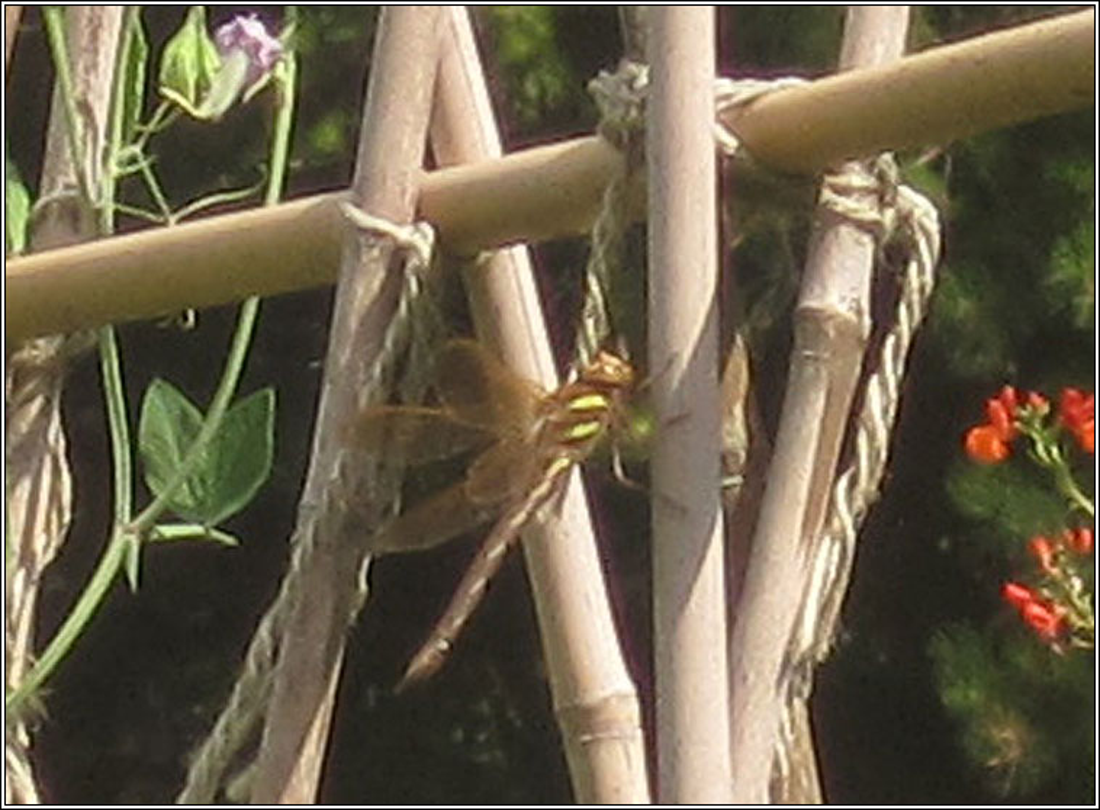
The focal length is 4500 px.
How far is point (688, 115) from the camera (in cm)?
75.2
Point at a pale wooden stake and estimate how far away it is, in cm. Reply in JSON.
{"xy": [571, 529], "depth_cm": 81.5}
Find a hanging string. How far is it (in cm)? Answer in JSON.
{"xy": [874, 410], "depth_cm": 77.3}
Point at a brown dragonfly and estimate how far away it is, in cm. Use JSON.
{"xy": [501, 465], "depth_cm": 80.9}
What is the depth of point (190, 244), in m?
0.84
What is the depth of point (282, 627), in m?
0.81
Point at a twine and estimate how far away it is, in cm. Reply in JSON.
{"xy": [272, 627], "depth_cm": 81.7}
